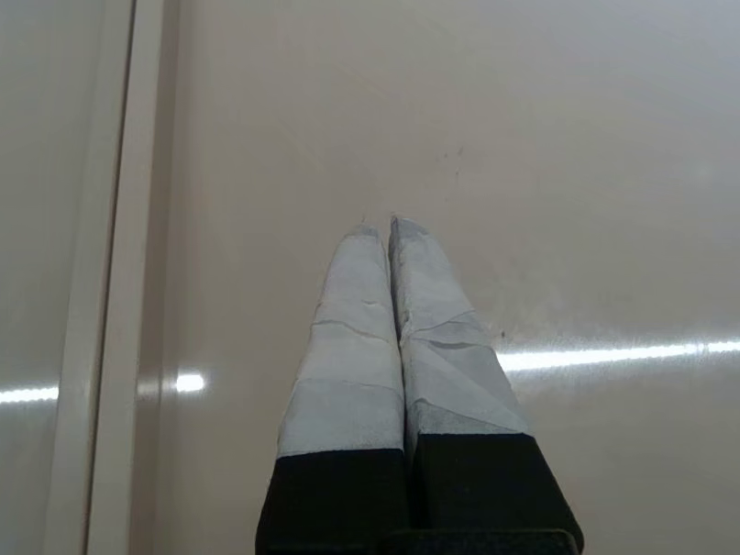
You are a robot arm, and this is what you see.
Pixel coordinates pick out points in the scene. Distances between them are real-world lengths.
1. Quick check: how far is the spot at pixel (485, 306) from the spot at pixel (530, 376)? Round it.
3 cm
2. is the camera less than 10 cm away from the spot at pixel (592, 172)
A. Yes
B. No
B
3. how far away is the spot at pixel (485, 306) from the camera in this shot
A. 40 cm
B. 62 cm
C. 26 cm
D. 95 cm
C
